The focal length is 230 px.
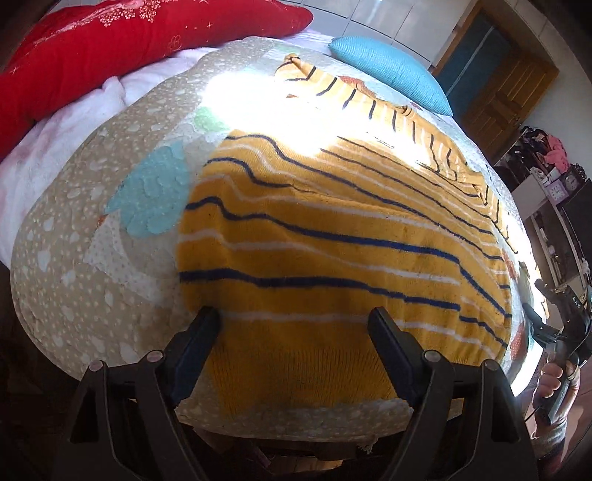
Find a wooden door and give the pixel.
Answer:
(507, 89)

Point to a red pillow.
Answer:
(111,48)

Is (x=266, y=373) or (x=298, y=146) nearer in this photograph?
(x=266, y=373)

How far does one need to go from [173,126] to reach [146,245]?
5.30 inches

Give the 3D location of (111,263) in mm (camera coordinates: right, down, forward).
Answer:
(-108, 9, 103)

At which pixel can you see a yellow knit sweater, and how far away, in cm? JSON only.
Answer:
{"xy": [333, 237], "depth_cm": 14.8}

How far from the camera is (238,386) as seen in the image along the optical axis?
0.336 ft

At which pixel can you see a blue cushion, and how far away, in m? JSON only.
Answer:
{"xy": [392, 70], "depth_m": 0.459}

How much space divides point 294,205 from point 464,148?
1.977 feet

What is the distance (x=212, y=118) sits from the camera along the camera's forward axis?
0.649ft

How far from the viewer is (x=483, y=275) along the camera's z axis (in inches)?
6.73

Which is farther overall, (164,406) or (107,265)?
(107,265)

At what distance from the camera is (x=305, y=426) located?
128 millimetres

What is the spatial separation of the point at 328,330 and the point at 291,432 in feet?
0.310

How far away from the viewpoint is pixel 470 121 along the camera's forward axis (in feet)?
6.594

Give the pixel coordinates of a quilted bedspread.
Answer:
(93, 229)

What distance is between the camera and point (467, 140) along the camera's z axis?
19.70 inches

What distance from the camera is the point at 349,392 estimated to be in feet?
0.366

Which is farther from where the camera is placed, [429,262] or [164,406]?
[429,262]

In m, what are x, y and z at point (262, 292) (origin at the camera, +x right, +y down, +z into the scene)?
(-0.017, 0.023, 0.116)

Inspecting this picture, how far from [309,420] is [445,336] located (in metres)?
0.117

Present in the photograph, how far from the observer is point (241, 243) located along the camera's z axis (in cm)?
12.4
